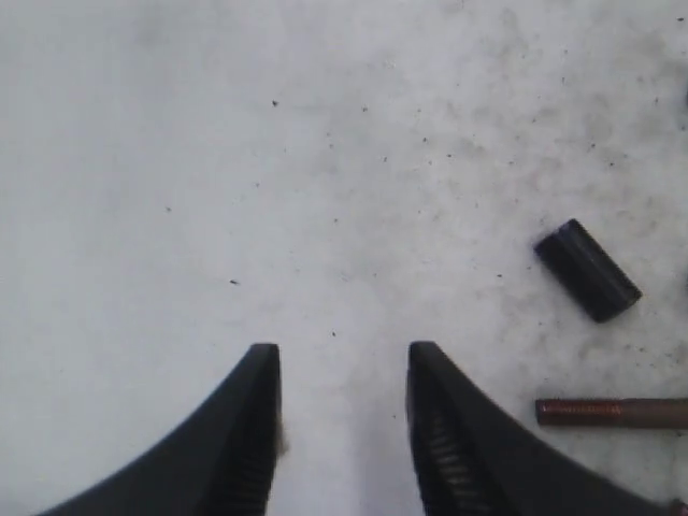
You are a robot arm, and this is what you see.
Q1. Between the black sleeve located at (588, 270) and the loose bolt located at (612, 411), how far is it?
A1. About 4.8 cm

Q2. the black sleeve located at (588, 270) how wide
A2. About 1.8 cm

Q3. How far away does the black sleeve located at (588, 270) sit from the point where this was shot?
A3. About 17.6 cm

